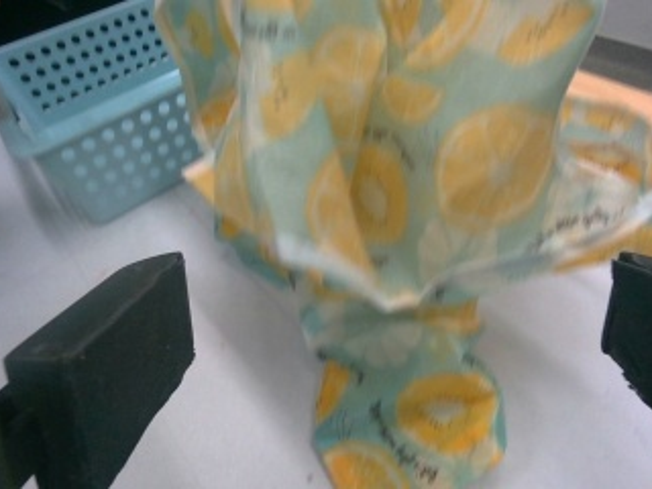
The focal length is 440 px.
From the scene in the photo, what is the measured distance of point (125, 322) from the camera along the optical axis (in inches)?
2.81

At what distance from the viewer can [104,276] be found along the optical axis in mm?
337

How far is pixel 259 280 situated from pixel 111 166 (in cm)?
14.7

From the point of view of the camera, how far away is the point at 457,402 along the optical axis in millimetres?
198

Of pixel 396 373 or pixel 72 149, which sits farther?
pixel 72 149

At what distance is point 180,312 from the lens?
0.295ft

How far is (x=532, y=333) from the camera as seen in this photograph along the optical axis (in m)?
0.250

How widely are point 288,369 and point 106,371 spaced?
0.667 ft

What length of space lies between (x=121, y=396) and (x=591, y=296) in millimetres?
268

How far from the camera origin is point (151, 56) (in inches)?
19.87

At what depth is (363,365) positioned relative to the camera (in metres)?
0.218

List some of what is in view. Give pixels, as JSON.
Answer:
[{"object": "basket", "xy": [98, 113]}, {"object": "bag", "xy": [404, 184]}]

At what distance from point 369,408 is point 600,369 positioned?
0.425 ft

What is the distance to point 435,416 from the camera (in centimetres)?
20.1

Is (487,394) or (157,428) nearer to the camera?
(487,394)

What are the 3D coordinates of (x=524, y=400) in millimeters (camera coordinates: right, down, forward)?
(105, 83, 227)

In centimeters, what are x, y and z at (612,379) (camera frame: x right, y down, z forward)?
(15.3, 7.3, 22.6)
